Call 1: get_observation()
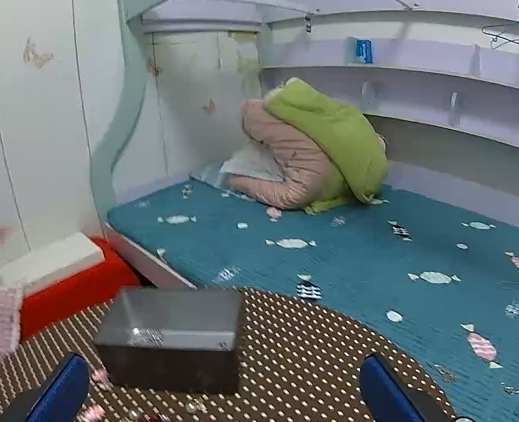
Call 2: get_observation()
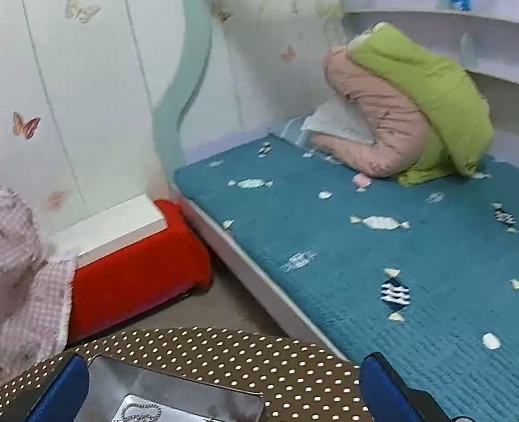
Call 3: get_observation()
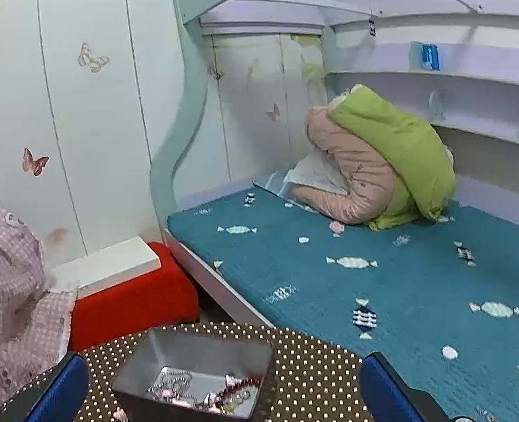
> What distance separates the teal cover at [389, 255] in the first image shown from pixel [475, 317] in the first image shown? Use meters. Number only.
0.38
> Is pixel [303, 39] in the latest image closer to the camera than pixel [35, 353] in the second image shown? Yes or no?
no
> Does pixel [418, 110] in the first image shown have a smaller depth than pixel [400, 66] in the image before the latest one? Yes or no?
no
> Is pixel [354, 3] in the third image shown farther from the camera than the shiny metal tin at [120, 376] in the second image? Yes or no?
yes
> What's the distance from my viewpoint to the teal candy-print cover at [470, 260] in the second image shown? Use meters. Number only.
0.74
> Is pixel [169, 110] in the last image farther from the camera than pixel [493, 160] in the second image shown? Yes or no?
yes
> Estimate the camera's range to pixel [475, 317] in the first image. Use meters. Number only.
0.75
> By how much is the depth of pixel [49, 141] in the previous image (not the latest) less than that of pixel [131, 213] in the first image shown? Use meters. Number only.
0.33
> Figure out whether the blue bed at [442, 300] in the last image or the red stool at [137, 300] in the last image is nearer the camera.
blue bed
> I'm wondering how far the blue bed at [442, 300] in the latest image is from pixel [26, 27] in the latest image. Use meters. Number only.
1.82
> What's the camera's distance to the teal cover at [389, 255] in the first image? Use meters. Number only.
1.07
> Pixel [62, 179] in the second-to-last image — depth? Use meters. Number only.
1.23
